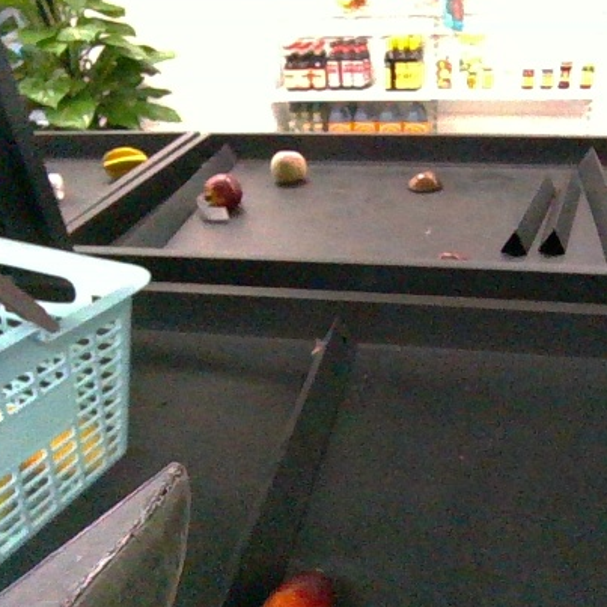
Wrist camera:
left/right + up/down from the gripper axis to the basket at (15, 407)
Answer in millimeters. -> Left: 272 mm and down: 175 mm
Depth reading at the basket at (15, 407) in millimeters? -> 424 mm
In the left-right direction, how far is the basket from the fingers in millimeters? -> Left: 272 mm
